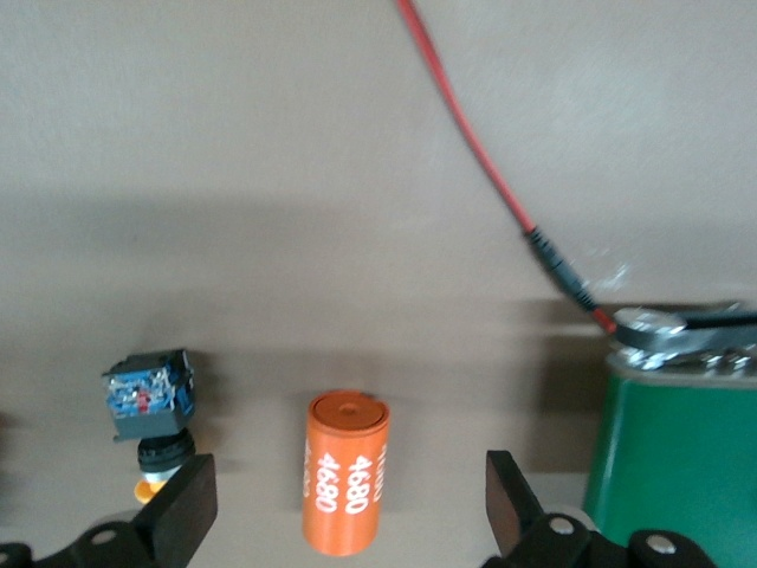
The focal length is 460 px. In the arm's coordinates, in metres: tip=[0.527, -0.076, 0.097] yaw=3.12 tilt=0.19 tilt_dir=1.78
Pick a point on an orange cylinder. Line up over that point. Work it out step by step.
Orange cylinder: at (348, 423)
Where the gripper would land: (355, 346)
Gap right in the picture ≈ -0.004 m
Gap up in the picture ≈ -0.030 m
Picture right, in the arm's axes = (cos(yaw), sin(yaw)) = (cos(3.12), sin(3.12)) = (-1.000, 0.022)
Picture up, in the arm's axes = (-sin(yaw), cos(yaw)) = (-0.022, -1.000)
Move = gap right × picture right + gap up × picture up = -0.004 × (-1.000, 0.022) + (-0.030) × (-0.022, -1.000) = (0.005, 0.030) m
Target = tip + move = (0.527, -0.076) + (0.005, 0.030) = (0.532, -0.046) m
Distance to move = √(0.005² + 0.030²) = 0.030 m
Already lined up (within 0.02 m)? 0.030 ≥ 0.02, so no
